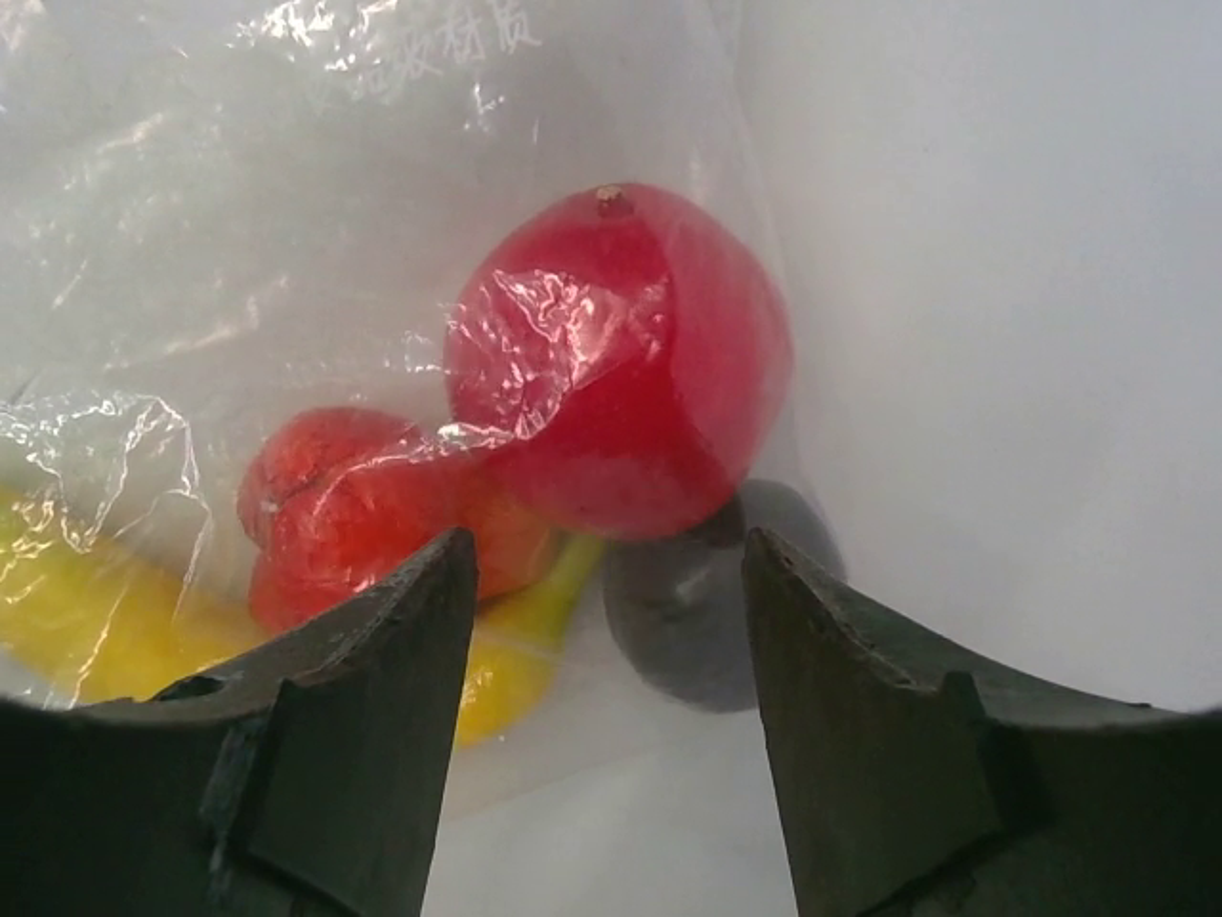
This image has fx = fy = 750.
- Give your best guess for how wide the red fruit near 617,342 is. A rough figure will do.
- The real width of the red fruit near 617,342 is roughly 71 millimeters.
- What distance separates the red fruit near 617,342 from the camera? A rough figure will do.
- The camera is separated from the red fruit near 617,342 by 139 millimeters.
